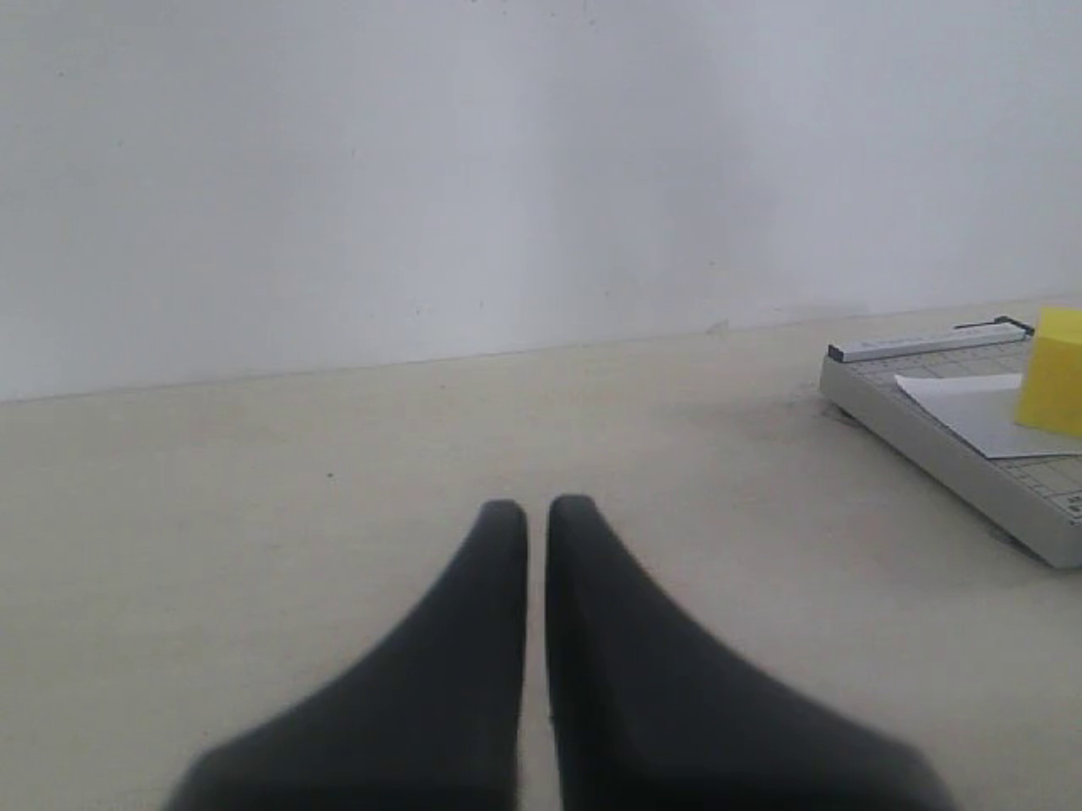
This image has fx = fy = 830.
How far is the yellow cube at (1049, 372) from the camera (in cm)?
53.0
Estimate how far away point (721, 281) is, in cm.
71.6
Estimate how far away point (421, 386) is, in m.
0.627
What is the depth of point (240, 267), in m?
0.604
